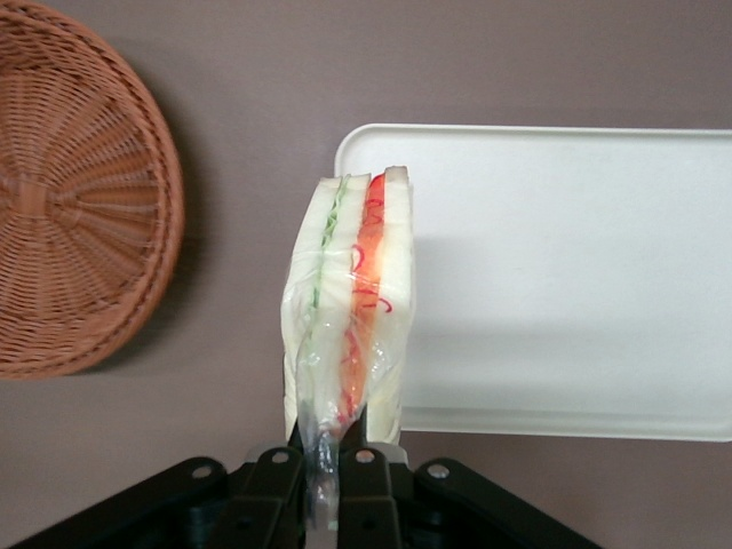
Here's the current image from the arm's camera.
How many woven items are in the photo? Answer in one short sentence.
There is one woven item in the photo.
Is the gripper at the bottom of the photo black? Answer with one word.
Yes
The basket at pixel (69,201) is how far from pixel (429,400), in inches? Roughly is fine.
14
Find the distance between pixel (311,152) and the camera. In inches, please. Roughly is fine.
15
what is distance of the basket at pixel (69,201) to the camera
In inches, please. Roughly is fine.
15
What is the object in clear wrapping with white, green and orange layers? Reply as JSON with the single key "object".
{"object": "sandwich"}
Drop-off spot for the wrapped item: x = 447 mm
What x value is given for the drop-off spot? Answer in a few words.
447 mm
